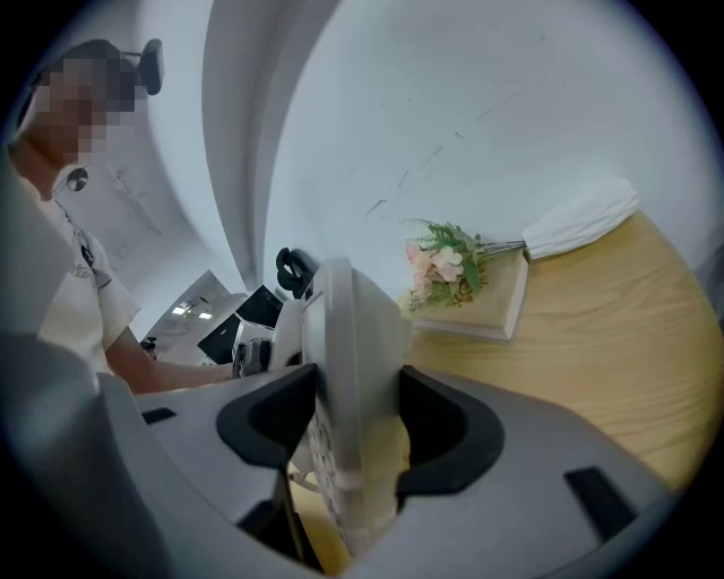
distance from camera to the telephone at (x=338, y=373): 3.0in
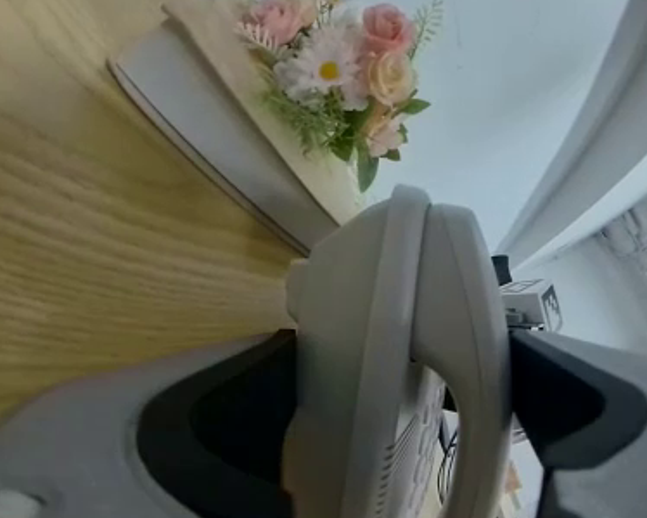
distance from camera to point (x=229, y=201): 6.7in
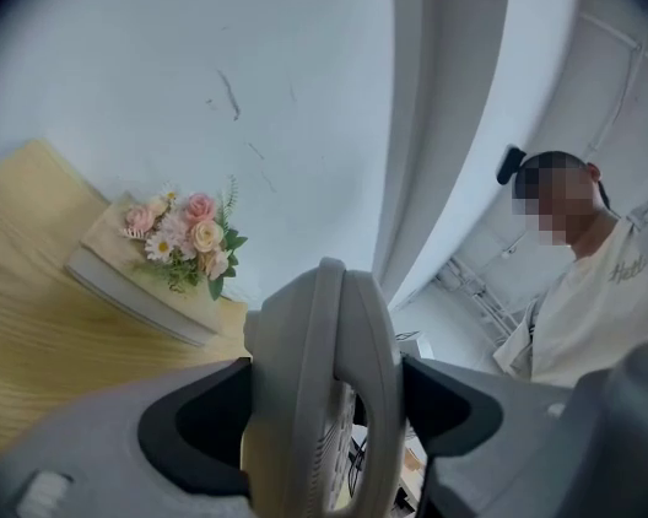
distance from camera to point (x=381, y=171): 21.1in
